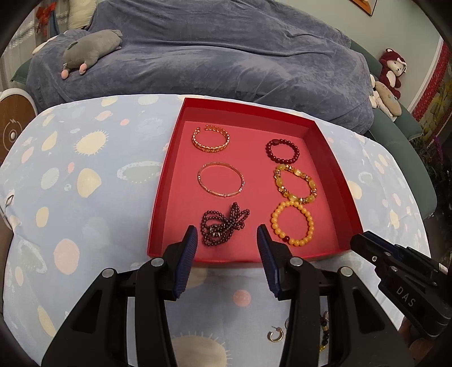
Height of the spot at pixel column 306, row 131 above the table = 0.023 m
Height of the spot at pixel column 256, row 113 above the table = 0.035 m
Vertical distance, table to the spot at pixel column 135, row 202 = 0.000 m
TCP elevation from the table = 0.060 m
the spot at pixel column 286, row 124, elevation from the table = 0.026 m
